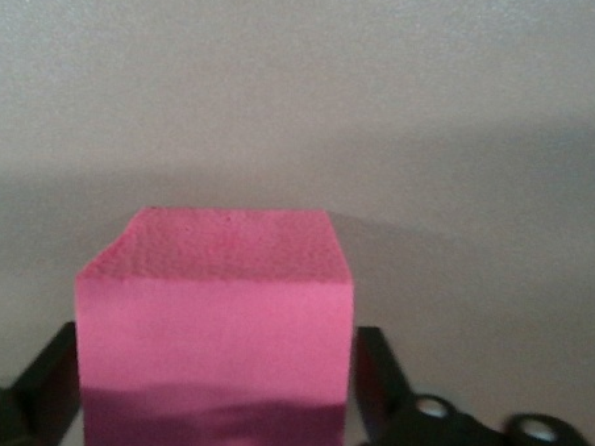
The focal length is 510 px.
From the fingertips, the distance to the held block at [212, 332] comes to 6.0 centimetres.
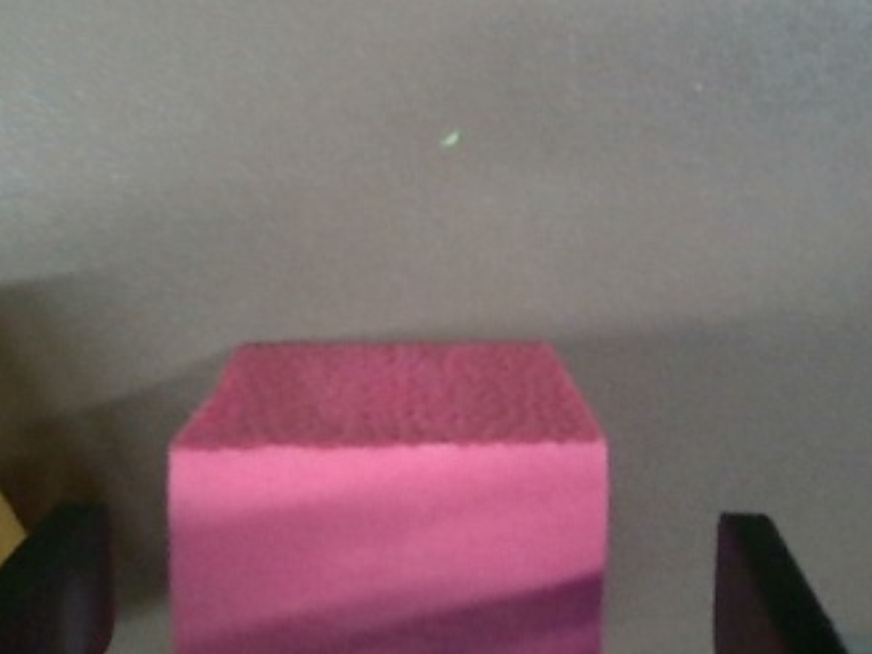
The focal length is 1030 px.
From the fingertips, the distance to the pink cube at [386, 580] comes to 2.8 centimetres.
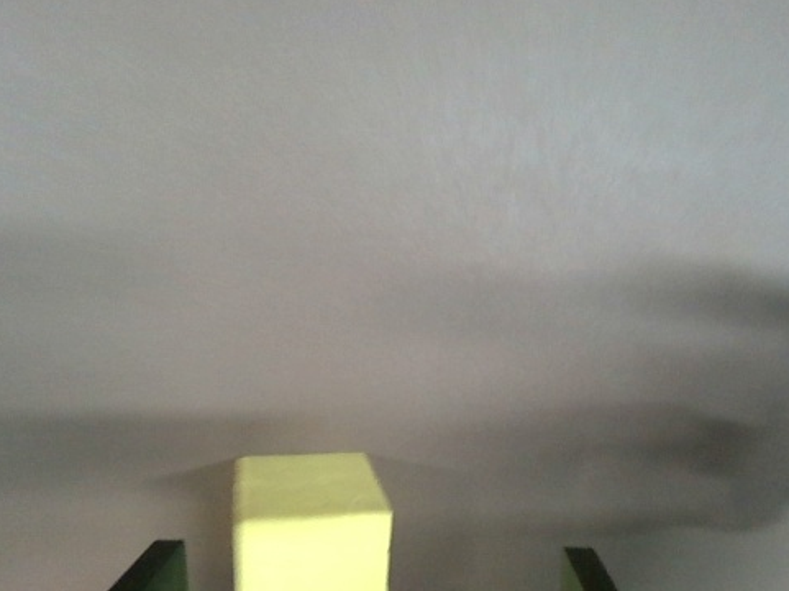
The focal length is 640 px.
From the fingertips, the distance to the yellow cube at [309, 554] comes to 8.3 centimetres.
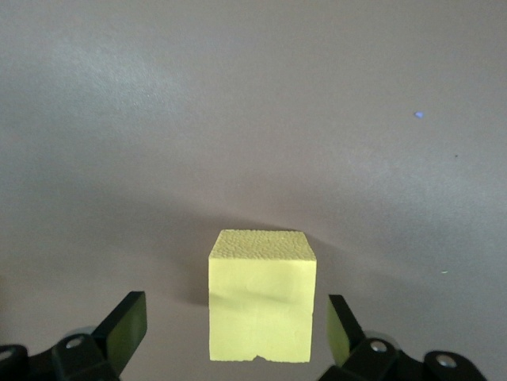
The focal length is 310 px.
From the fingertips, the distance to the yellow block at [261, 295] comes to 1.6 centimetres.
